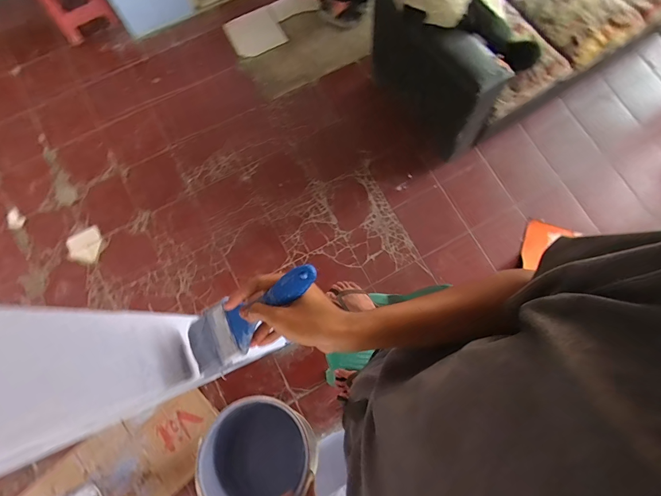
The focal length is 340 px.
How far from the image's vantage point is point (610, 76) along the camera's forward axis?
2.022 m

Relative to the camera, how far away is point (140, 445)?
5.986ft

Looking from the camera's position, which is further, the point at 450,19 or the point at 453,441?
the point at 450,19

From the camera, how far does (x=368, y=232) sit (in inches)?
81.57

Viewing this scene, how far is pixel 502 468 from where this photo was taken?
0.189 meters

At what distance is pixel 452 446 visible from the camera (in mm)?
225

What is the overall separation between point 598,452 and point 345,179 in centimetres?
205.9

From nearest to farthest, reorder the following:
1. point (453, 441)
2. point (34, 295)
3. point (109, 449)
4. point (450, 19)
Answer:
point (453, 441) < point (450, 19) < point (109, 449) < point (34, 295)

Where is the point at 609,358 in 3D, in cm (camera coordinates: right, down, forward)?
(15.2, 6.0, 18.9)

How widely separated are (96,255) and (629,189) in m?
3.157

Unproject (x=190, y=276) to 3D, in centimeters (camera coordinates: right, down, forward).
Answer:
(-81.7, 16.5, 201.5)

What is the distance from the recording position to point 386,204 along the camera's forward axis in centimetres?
212.7

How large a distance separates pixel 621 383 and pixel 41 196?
2.809m

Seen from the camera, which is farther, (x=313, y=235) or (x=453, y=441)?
(x=313, y=235)

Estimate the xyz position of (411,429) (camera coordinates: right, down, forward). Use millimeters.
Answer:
(64, 144, 274)

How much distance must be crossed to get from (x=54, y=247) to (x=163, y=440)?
132.9 centimetres

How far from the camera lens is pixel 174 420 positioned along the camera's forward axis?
1807mm

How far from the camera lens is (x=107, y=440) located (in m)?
1.806

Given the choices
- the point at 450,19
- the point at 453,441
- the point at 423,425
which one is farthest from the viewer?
the point at 450,19

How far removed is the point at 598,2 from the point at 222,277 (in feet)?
8.573

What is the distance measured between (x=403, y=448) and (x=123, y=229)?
223.4 centimetres

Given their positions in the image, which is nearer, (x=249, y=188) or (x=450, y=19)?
(x=450, y=19)

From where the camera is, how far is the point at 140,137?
2.251 meters
